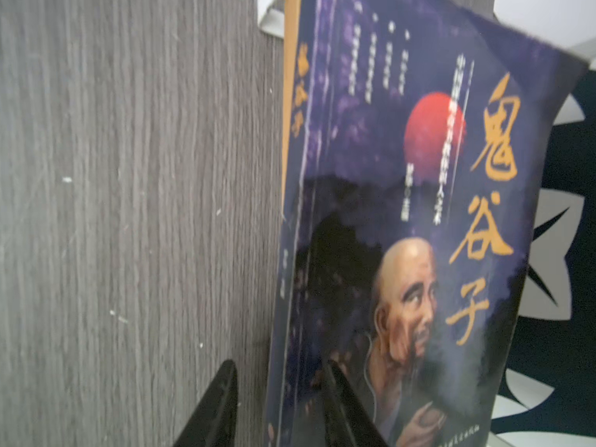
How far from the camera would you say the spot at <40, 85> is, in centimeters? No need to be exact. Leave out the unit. 9
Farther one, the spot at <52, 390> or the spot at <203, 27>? spot at <203, 27>
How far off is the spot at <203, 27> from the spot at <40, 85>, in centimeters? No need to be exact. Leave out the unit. 7
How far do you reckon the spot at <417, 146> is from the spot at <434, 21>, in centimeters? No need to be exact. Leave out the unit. 5
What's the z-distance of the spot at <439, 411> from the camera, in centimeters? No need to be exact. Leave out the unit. 14
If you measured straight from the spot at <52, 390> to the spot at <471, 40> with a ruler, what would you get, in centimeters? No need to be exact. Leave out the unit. 23
